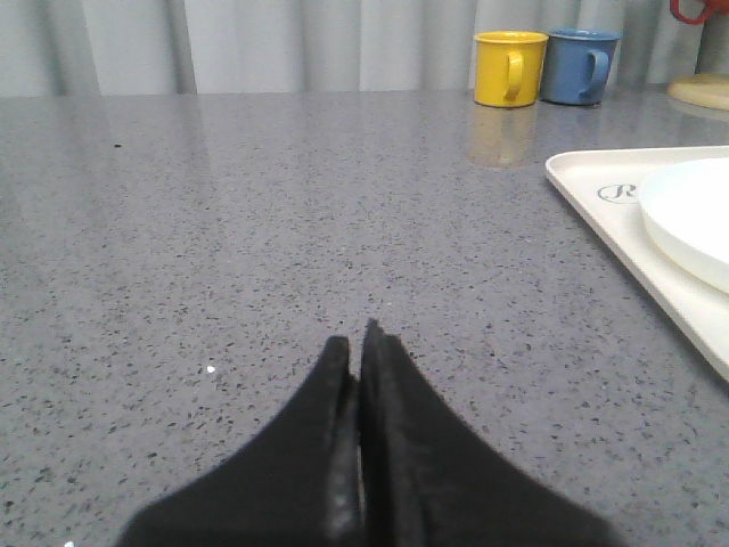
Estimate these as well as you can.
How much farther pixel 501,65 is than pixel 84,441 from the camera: 15 inches.
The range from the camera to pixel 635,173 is 16 inches.
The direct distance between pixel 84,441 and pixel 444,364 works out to 5 inches.
